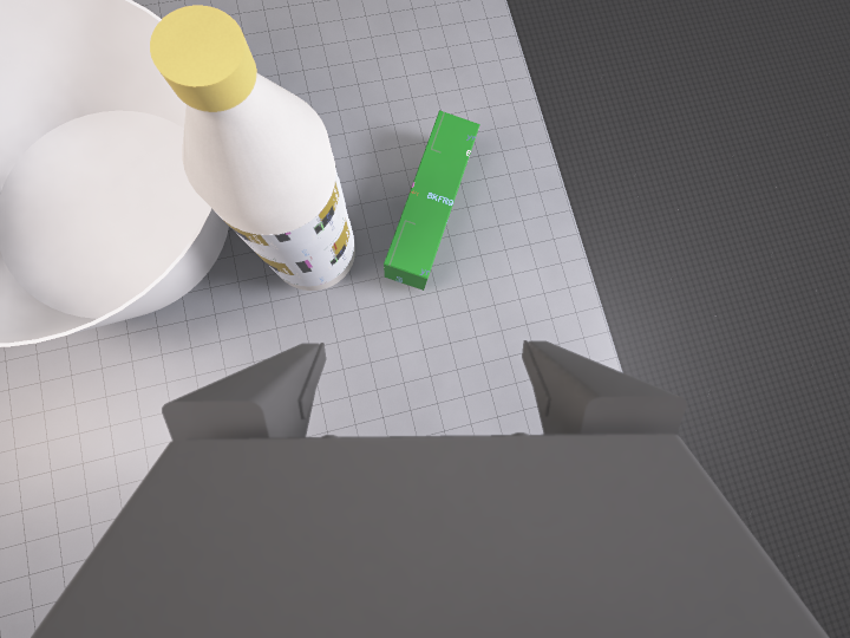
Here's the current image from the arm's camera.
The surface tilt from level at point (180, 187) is 0 degrees.
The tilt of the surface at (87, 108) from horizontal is 70 degrees.
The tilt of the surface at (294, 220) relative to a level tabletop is 90 degrees.
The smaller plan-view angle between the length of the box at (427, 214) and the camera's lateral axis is 72 degrees.
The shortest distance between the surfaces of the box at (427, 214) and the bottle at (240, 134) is 2.7 cm.
